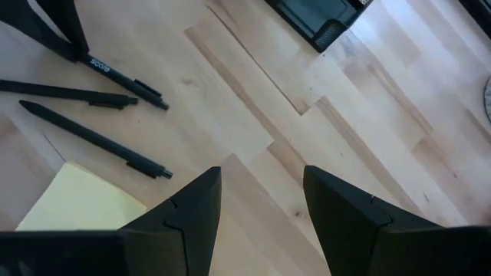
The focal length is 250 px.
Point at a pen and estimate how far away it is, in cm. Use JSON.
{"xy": [140, 163], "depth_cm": 23.1}
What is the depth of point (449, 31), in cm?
37.9
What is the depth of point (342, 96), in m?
0.307
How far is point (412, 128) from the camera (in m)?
0.326
